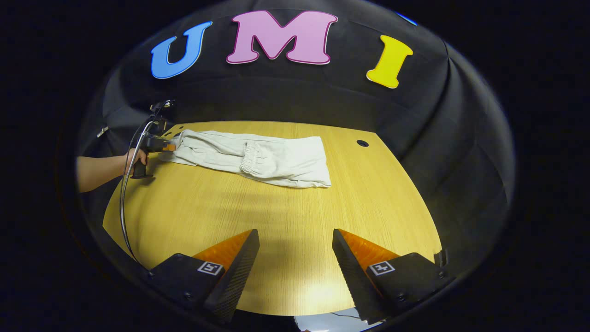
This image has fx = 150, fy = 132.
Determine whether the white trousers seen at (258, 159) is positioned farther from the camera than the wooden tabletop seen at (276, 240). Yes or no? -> Yes.
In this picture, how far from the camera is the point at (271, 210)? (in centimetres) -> 32.4 centimetres.
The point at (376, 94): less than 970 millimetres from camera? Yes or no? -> Yes.
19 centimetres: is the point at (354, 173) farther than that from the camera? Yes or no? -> Yes.
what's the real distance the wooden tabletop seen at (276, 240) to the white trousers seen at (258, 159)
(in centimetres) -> 24.1 centimetres.
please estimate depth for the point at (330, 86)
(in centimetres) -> 47.5 centimetres.
